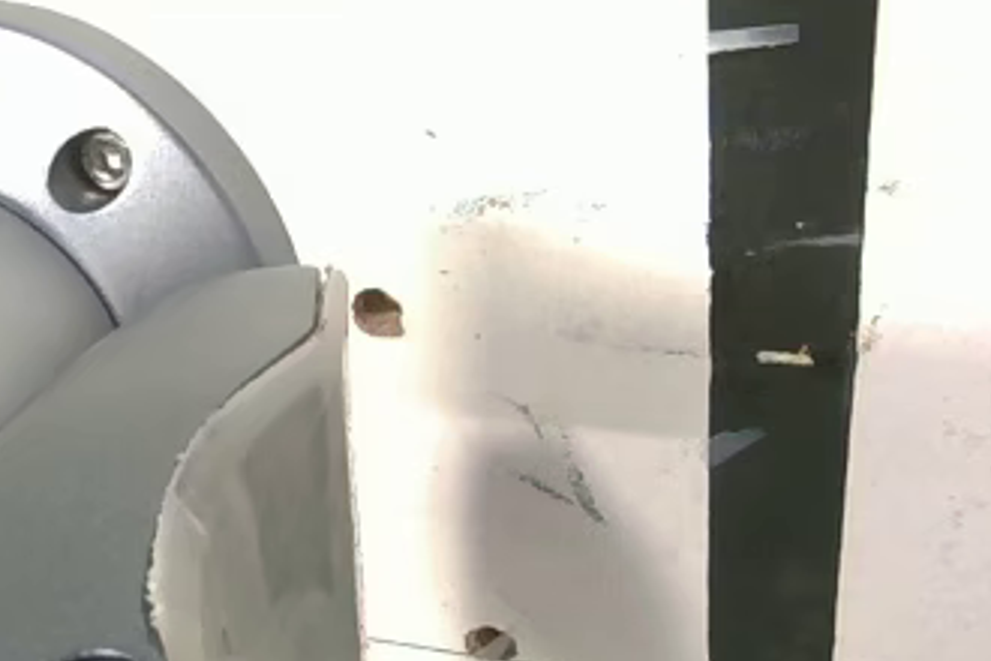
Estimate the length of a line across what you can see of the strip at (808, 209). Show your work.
True size: about 2.1 cm
Edges: (708, 204), (864, 213)
Size in the image = sqrt((864 - 708)^2 + (213 - 204)^2) = 156 px
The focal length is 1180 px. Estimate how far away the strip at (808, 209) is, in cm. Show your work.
Depth = focal length * true size / size in the image = 1180 * 2.1 / 156 = 15.9 cm
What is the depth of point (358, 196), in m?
0.186
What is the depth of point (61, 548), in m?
0.082
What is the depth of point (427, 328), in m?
0.194
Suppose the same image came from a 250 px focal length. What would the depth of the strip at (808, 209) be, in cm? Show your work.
Depth = focal length * true size / size in the image = 250 * 2.1 / 156 = 3.4 cm
